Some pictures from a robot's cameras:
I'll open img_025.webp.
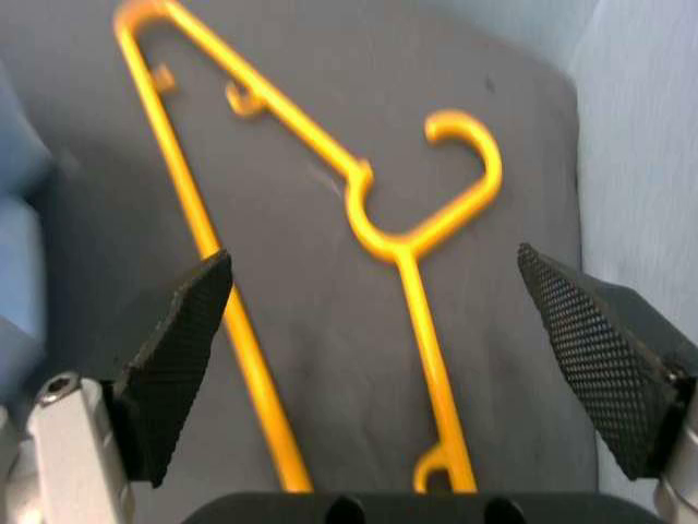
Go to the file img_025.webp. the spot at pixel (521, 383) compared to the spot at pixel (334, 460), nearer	the spot at pixel (334, 460)
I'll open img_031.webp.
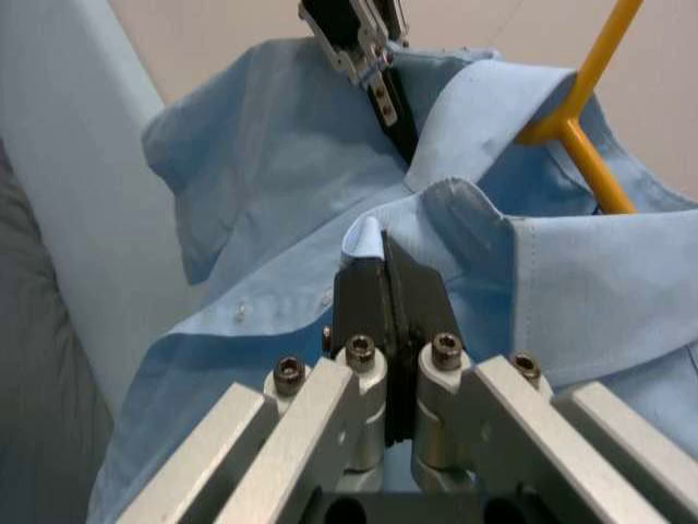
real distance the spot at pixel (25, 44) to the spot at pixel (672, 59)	154.6 cm
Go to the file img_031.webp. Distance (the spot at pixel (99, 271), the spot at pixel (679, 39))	121.4 cm
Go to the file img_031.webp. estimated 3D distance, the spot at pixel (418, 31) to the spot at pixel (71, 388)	92.1 cm
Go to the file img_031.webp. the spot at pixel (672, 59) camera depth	60.1 cm
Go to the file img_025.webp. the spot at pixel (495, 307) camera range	23.6 cm
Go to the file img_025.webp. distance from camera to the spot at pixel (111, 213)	22.1 cm
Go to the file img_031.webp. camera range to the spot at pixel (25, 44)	101.5 cm
